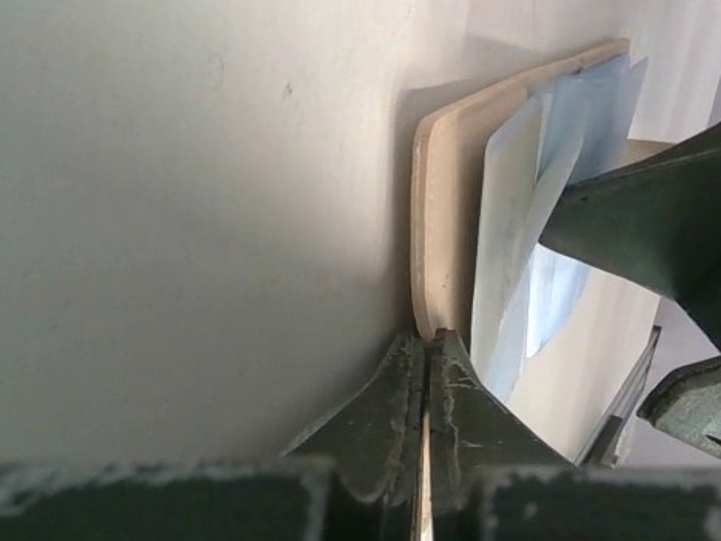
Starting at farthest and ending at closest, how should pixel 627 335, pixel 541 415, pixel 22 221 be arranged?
pixel 627 335, pixel 541 415, pixel 22 221

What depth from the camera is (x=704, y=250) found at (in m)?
0.215

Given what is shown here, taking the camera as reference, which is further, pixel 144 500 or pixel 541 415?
pixel 541 415

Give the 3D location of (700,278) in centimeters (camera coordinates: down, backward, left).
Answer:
(0.3, -22.1, -12.0)

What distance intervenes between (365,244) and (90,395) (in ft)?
0.191

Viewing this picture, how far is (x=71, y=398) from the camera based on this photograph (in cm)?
8.0

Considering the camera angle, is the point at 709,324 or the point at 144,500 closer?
the point at 144,500

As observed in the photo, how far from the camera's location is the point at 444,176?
0.135 meters

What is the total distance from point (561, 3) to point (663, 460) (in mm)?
700

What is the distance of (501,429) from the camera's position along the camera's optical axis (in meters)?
0.089

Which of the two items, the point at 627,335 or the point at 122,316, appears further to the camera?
the point at 627,335

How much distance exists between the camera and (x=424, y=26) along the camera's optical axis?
12.1 centimetres

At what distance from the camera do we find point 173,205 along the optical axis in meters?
0.084

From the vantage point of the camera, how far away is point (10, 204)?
0.067 meters

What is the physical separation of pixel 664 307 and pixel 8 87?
0.741 m

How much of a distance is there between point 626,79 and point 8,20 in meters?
0.209

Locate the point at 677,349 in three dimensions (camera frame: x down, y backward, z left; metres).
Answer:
(0.089, -0.709, -0.356)

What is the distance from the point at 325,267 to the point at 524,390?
0.556 ft

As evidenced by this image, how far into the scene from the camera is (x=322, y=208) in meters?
0.111

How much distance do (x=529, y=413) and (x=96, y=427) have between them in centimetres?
22.7

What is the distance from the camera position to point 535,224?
0.182 metres

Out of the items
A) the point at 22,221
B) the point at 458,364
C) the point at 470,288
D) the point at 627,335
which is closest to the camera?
the point at 22,221

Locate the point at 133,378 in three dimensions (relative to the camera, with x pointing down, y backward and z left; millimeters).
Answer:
(14, -87, 28)
